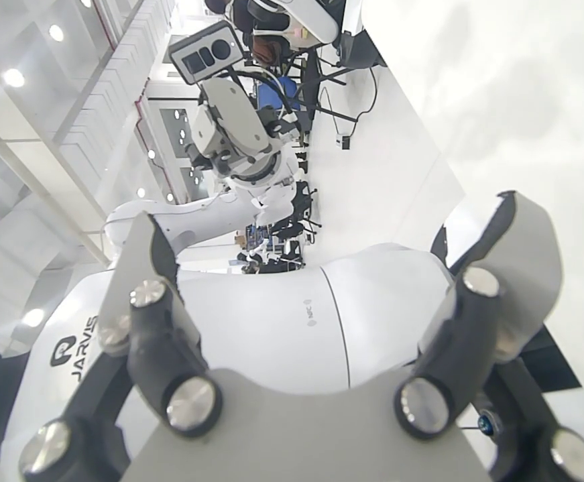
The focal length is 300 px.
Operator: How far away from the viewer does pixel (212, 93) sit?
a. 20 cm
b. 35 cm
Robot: a
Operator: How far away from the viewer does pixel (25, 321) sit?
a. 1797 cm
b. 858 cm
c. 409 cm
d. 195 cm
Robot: c
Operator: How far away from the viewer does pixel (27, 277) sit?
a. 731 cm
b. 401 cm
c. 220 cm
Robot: b
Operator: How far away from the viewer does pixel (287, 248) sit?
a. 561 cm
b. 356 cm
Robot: b
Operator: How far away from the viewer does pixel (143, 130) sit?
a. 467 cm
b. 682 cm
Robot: a
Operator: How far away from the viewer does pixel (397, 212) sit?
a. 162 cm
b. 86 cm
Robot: a
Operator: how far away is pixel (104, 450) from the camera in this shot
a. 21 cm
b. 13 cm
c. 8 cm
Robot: c
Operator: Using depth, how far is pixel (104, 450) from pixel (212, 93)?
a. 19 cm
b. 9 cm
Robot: a
